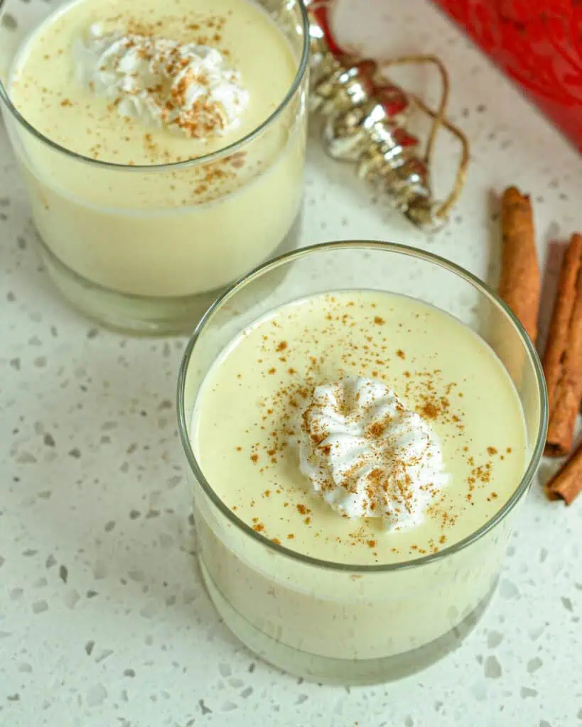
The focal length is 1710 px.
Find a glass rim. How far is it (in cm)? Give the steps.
Position in the image: (387, 248)
Edge pixels: (180, 368), (544, 444)
Span in the image = √((544 − 180)² + (444 − 368)²) = 372 px
True span ≈ 8.5 cm
Distance = focal length × true span / span in the image = 1710 × 8.5 / 372 = 39.1 cm
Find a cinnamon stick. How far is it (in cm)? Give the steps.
Position in the image: (519, 260)
Edge pixels: (512, 187), (534, 341)
Span in the image = √((534 − 512)² + (341 − 187)²) = 156 px
True span ≈ 4.5 cm
Distance = focal length × true span / span in the image = 1710 × 4.5 / 156 = 49.3 cm
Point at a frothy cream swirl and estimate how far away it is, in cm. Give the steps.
Position in the image: (162, 82)
Edge pixels: (73, 49), (244, 110)
Span in the image = √((244 − 73)² + (110 − 49)²) = 182 px
True span ≈ 4.9 cm
Distance = focal length × true span / span in the image = 1710 × 4.9 / 182 = 46.0 cm
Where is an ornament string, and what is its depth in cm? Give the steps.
Position in the image: (437, 126)
Edge pixels: (418, 55), (455, 204)
Span in the image = √((455 − 418)² + (204 − 55)²) = 154 px
True span ≈ 4.6 cm
Distance = focal length × true span / span in the image = 1710 × 4.6 / 154 = 51.1 cm
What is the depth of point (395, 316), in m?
0.432
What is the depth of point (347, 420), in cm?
40.4
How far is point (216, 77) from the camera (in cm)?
45.9
